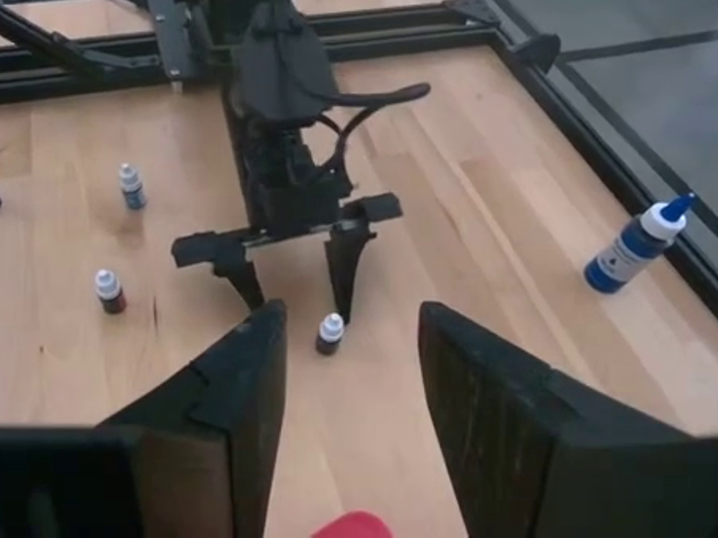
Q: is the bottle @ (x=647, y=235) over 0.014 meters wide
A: Yes.
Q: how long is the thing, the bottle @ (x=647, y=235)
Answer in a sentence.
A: It's 0.110 meters long.
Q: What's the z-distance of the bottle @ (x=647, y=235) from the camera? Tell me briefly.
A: 0.411 meters or so.
